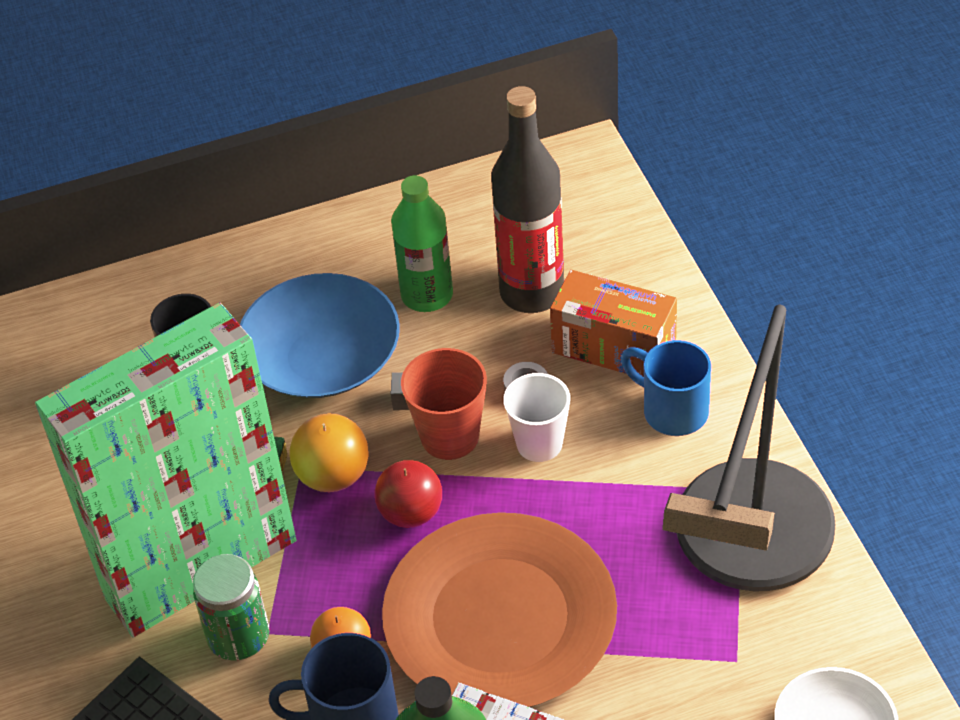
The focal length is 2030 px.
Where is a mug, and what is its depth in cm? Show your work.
Location: (673, 385)
Edges: (662, 343), (679, 435)
Size in pixels = sqrt((679 - 662)^2 + (435 - 343)^2) = 94 px
True size: about 10.2 cm
Depth = focal length * true size / size in pixels = 2030 * 10.2 / 94 = 220.3 cm
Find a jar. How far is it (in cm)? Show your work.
Location: (230, 607)
Edges: (199, 615), (261, 599)
Size in pixels = sqrt((261 - 199)^2 + (615 - 599)^2) = 64 px
True size: about 6.2 cm
Depth = focal length * true size / size in pixels = 2030 * 6.2 / 64 = 196.7 cm
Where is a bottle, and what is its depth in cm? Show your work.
Location: (527, 212)
Edges: (493, 201), (560, 198)
Size in pixels = sqrt((560 - 493)^2 + (201 - 198)^2) = 67 px
True size: about 7.3 cm
Depth = focal length * true size / size in pixels = 2030 * 7.3 / 67 = 221.2 cm
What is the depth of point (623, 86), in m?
3.918
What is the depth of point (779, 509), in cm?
211.6
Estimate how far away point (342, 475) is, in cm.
214.1
